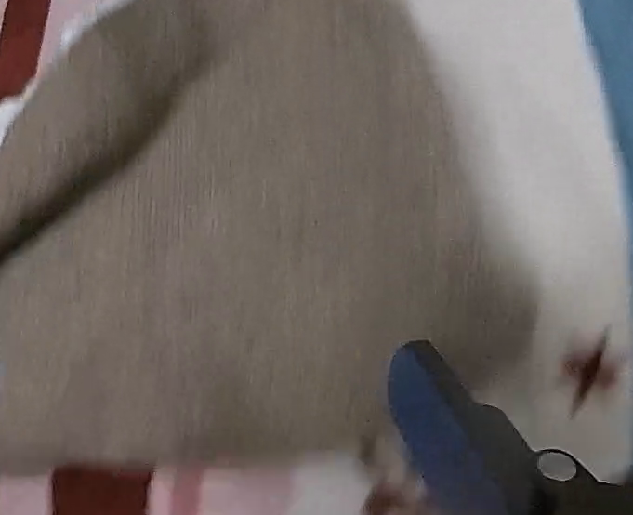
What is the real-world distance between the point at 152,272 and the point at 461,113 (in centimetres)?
14.6

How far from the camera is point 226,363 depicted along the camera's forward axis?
22.2 cm

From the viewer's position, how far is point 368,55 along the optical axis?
22.2cm

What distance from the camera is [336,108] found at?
0.734 feet

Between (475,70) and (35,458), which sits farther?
(35,458)

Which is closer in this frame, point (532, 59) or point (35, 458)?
point (532, 59)

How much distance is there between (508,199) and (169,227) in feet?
0.46

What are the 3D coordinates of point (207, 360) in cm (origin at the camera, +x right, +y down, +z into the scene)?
(-4.2, 4.2, 22.5)

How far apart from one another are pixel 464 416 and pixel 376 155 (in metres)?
0.13

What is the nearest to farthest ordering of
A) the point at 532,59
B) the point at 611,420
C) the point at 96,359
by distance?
the point at 611,420, the point at 532,59, the point at 96,359

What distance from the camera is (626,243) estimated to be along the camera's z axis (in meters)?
0.18

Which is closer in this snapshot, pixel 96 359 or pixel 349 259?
pixel 349 259

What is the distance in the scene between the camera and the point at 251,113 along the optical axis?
240mm

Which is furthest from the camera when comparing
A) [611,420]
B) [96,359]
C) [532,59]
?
[96,359]

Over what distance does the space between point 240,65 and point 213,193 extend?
61 millimetres

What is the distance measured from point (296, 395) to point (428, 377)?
4.40 inches

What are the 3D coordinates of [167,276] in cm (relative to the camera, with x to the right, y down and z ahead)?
(-6.3, 0.9, 23.8)

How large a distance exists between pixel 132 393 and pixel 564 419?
0.17 meters

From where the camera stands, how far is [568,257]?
0.637ft

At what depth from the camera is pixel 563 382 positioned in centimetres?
18.7

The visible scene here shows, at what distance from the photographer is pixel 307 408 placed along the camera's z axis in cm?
20.9

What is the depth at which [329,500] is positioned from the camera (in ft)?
0.66

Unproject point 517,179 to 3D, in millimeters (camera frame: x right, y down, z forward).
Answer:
(77, -27, 207)
